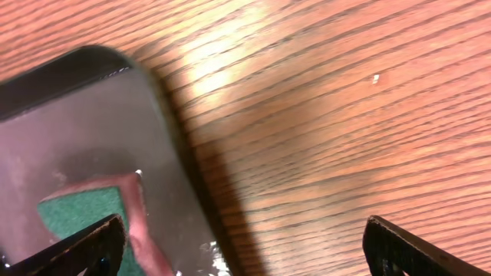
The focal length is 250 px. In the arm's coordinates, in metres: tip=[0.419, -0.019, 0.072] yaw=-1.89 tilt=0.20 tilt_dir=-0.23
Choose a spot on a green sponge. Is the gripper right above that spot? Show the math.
Green sponge: pixel (72, 211)
Going straight down, the gripper lands at: (245, 162)
Offset right in the picture ~ -0.105 m
Offset up in the picture ~ -0.023 m
Picture right, in the arm's axes = (cos(yaw), sin(yaw)) = (cos(-1.89), sin(-1.89)) = (-0.314, -0.949)
Picture up, in the arm's axes = (-sin(yaw), cos(yaw)) = (0.949, -0.314)
Move = offset right * picture right + offset up * picture up = -0.105 * (-0.314, -0.949) + (-0.023) * (0.949, -0.314) = (0.011, 0.107) m
Goal = tip + move = (0.419, -0.019) + (0.011, 0.107) = (0.430, 0.088) m
Length of the move = sqrt(0.011**2 + 0.107**2) = 0.108 m
Lined up (within 0.02 m)? 0.108 >= 0.02, so no
